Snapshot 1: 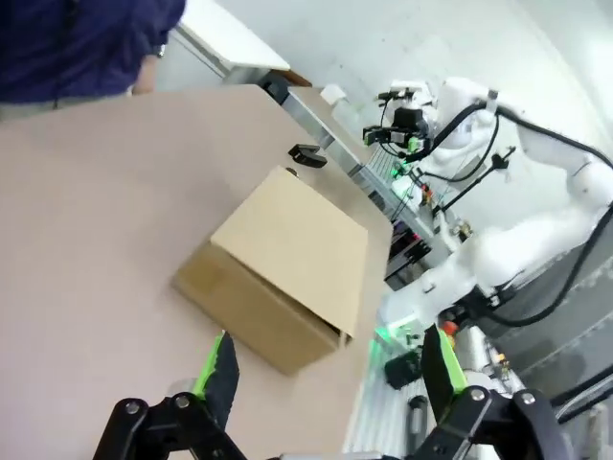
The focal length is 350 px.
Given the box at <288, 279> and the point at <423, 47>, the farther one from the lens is the point at <423, 47>.
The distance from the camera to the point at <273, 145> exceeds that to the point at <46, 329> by 1.8 feet.
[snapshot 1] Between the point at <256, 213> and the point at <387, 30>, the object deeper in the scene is the point at <387, 30>.
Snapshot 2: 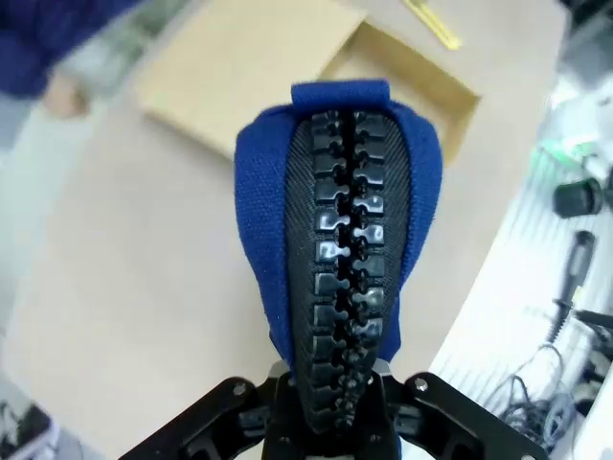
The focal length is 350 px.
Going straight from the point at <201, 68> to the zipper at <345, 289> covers 1.3 feet.
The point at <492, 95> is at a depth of 1.6 feet.
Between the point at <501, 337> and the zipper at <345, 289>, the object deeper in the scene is the point at <501, 337>.
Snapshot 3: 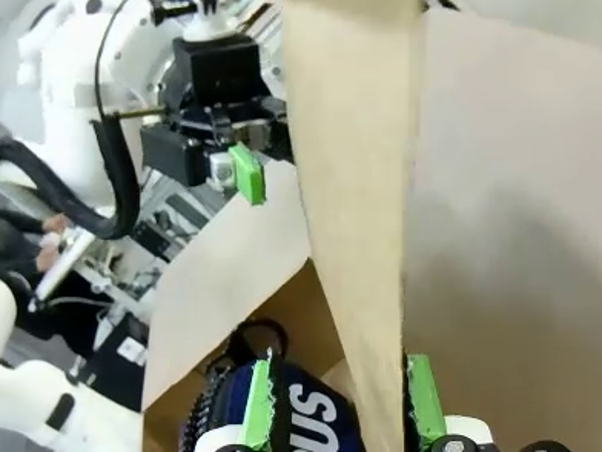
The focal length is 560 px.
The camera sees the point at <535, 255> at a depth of 1.1 feet.
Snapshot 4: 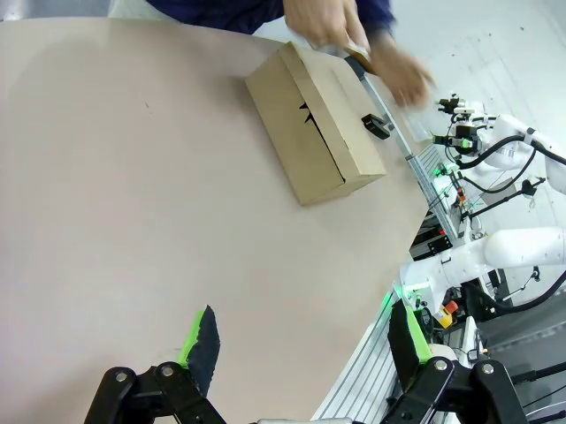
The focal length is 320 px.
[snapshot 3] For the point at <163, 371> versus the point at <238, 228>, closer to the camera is the point at <163, 371>.
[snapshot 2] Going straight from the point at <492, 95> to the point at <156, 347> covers 2.1 feet.
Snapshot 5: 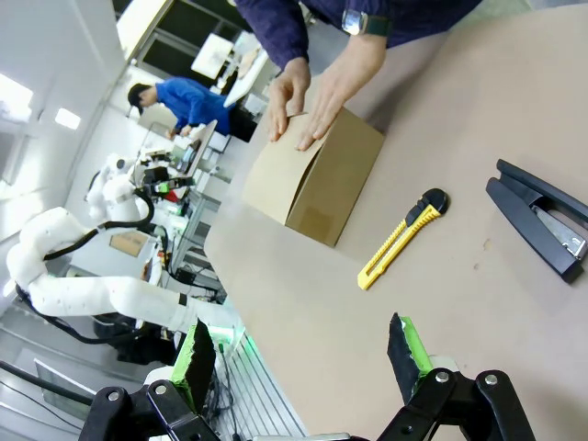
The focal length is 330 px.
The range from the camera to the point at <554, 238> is 0.6 feet.
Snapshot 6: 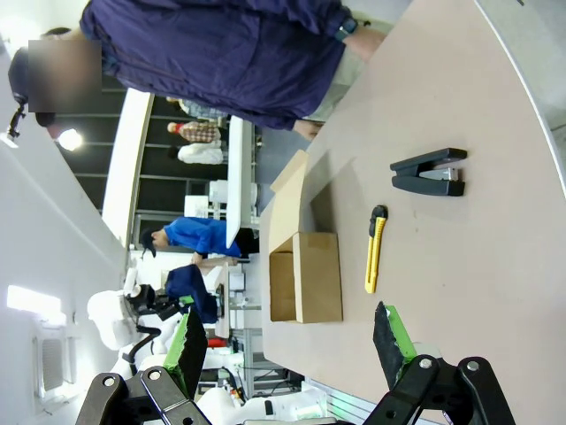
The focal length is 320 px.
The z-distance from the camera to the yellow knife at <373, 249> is 1.7 feet.
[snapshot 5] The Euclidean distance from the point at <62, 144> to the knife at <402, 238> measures 15.8 feet.
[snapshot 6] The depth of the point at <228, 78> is 2.3 feet.
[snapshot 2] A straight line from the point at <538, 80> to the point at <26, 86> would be 2.9 feet long.
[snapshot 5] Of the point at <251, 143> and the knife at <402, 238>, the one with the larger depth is the point at <251, 143>.
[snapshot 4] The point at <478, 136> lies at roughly 2.8 feet from the camera.
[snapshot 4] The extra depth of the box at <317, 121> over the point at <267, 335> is 0.3 feet.
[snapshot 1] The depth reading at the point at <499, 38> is 8.1 feet.
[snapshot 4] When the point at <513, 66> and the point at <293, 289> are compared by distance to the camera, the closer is the point at <293, 289>.
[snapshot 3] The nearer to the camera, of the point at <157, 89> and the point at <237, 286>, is the point at <157, 89>.
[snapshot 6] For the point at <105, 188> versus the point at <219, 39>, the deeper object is the point at <105, 188>.
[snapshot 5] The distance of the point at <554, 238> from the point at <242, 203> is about 2.7 feet.
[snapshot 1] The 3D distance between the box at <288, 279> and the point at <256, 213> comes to 0.3 feet.
